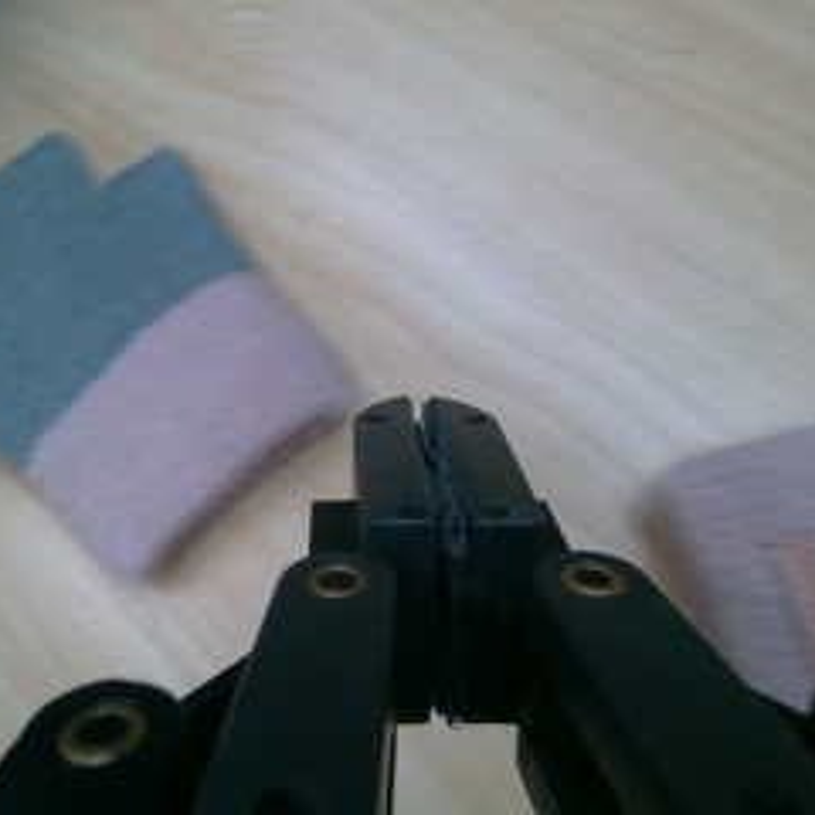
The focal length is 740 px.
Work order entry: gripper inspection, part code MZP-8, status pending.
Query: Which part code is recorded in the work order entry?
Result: The recorded part code is MZP-8.
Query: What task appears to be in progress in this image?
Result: Possibly handling fabric items with a gripper
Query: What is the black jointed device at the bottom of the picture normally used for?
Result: Gripping and picking up objects
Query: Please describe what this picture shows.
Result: A closed black gripper is held above a pale wood-grain surface, with a teal and pink fabric item on the left and a lavender fabric item partly visible on the right.
